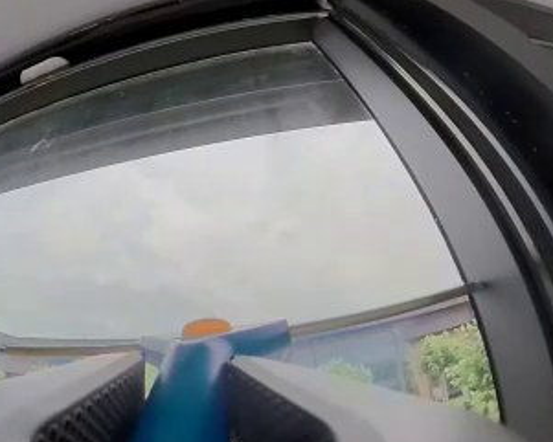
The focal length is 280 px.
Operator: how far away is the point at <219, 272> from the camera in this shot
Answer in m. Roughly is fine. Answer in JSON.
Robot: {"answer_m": 0.23}
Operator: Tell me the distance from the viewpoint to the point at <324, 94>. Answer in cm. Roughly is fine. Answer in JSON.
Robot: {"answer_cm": 34}
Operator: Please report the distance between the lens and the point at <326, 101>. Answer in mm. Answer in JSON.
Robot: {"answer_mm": 331}
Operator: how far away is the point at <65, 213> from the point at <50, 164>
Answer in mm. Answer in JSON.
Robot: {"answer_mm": 108}
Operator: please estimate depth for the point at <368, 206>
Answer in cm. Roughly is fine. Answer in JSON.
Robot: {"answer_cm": 26}
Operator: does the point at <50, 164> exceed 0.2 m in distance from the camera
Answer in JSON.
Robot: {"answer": true}
